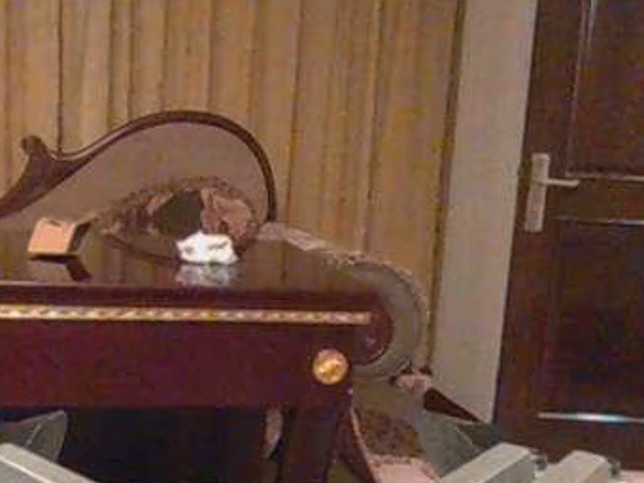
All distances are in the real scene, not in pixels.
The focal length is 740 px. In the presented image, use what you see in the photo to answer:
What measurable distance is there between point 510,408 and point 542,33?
1.174 metres

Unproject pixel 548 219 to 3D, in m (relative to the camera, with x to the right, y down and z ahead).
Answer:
(0.683, -0.065, 2.400)

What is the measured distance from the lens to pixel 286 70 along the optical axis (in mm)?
3048

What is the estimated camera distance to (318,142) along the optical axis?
313.3 cm

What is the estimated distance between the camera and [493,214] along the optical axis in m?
2.586

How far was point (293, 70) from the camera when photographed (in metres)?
3.057

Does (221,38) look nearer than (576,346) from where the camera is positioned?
No

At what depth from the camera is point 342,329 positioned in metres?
0.919

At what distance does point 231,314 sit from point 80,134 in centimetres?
216.3

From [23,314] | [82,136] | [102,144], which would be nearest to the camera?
[23,314]

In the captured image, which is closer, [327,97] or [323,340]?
[323,340]

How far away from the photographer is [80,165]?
233.8 centimetres

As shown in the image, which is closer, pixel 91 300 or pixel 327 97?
pixel 91 300

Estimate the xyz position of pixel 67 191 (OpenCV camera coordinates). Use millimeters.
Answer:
(-824, -163, 2304)

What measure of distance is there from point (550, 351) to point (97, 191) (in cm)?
152.7

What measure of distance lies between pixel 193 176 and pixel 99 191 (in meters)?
0.329

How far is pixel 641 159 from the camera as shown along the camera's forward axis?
2.415 m

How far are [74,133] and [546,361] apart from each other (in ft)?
6.187

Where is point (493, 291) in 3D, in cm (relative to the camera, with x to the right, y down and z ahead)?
(55.8, 16.8, 256.3)

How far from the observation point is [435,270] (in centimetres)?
338.4

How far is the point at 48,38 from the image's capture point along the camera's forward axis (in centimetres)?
270.5

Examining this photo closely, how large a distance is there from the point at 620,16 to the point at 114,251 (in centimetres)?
189.4

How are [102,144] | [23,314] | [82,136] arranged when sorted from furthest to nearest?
1. [82,136]
2. [102,144]
3. [23,314]
